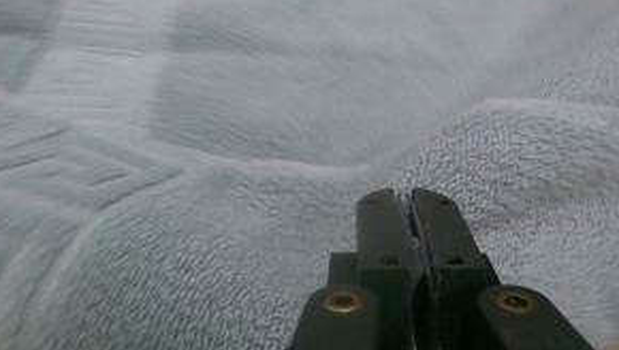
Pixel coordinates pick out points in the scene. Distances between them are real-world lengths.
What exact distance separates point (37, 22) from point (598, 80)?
0.245 meters

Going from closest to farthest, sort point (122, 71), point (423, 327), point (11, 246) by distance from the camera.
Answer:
point (423, 327), point (11, 246), point (122, 71)

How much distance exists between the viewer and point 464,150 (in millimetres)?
156

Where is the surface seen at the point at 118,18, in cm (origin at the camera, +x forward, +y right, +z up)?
(22.2, -8.5, 7.0)

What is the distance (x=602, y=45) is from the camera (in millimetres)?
209

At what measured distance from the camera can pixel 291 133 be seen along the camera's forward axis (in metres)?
0.189

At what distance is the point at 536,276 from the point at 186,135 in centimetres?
13.3

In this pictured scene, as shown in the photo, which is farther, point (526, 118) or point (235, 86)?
point (235, 86)

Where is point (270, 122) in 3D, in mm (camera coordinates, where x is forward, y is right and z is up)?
(191, -15, 21)

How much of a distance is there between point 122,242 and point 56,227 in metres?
0.023

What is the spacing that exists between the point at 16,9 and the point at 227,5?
0.089m

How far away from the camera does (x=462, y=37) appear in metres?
0.249

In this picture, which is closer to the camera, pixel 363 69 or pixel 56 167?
pixel 56 167

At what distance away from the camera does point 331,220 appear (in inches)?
6.20

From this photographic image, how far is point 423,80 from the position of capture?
0.222m

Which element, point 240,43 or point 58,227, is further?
point 240,43

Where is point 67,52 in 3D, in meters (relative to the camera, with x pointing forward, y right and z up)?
(0.204, -0.099, 0.050)

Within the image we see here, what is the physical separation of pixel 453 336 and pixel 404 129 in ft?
0.436

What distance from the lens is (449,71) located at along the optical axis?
0.751 ft

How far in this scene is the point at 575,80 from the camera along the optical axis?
0.651 feet

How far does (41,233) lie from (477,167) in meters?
0.134

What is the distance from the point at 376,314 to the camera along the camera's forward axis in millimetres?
68

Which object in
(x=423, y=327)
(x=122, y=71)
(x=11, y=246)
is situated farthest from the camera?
(x=122, y=71)
